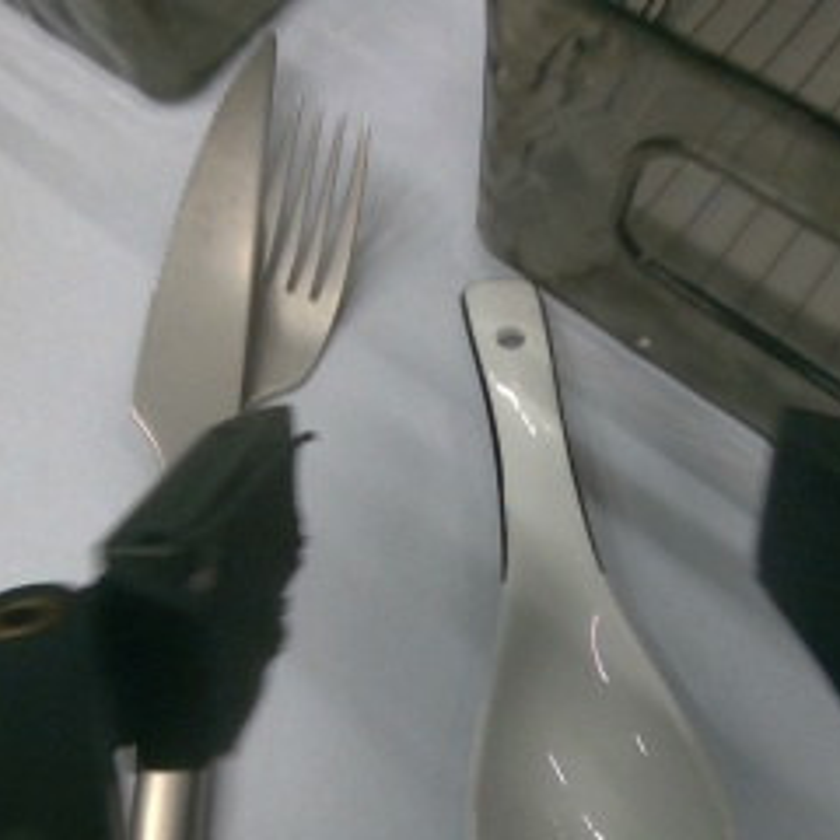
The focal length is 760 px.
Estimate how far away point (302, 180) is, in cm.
18.3
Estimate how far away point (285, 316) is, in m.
0.169
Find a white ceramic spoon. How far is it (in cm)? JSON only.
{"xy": [593, 764], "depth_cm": 13.0}
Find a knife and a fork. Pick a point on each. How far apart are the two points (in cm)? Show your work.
Knife: at (194, 344), depth ~ 15.7 cm
Fork: at (302, 260), depth ~ 17.4 cm
Difference across the image ~ 2.8 cm
Depth difference = 17.4 - 15.7 = 1.7 cm
Total distance = sqrt(difference across the image**2 + depth difference**2) = sqrt(2.8**2 + 1.7**2) = 3.3 cm
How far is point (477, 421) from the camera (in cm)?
16.2
